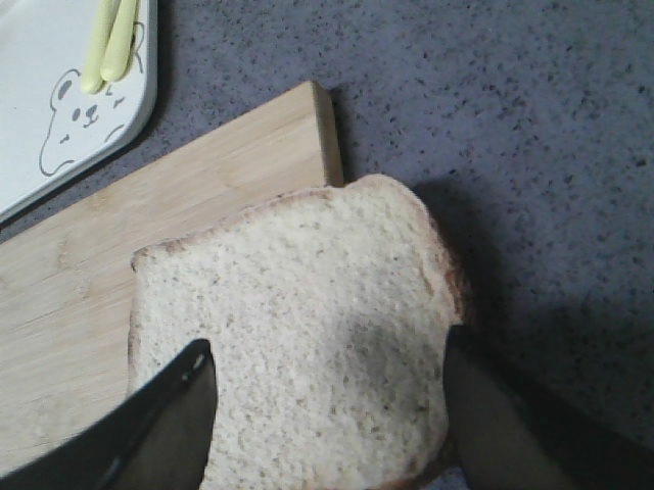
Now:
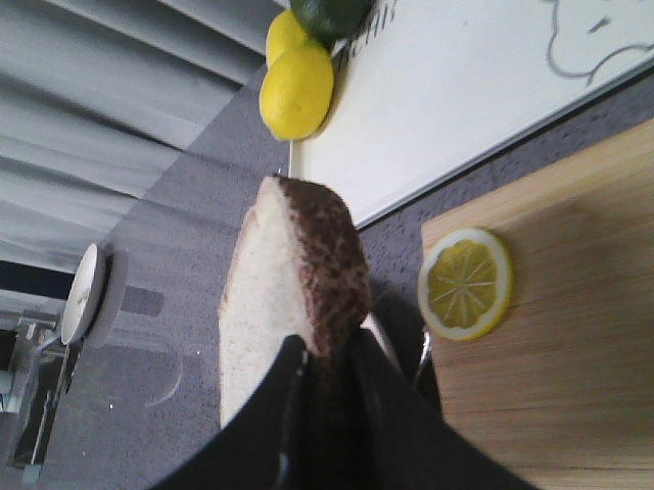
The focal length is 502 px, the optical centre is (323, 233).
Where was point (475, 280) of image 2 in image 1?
out of view
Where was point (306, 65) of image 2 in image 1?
out of view
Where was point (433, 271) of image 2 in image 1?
out of view
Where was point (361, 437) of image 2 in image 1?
on the gripper
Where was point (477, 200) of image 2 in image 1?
out of view
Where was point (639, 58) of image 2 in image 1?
[62, 172]
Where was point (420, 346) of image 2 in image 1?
out of view
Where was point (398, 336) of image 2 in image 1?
out of view
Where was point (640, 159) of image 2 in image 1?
[33, 247]
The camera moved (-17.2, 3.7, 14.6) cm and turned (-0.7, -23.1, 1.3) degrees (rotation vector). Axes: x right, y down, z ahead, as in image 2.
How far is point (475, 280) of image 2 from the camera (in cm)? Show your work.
Same point in image 1: out of view, so can't triangulate
Depth ~ 25.3 cm
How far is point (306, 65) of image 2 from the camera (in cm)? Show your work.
Same point in image 1: out of view, so can't triangulate
Depth ~ 42.9 cm
